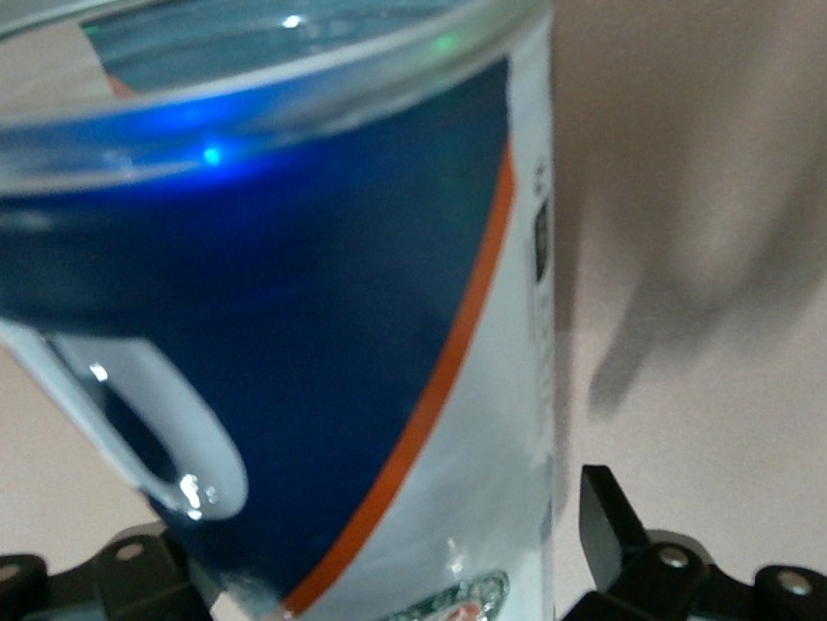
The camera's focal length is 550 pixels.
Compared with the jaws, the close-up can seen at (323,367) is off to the left.
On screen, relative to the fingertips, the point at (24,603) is lower.
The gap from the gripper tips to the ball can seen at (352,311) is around 92 mm.
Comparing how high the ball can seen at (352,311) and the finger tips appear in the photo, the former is higher.
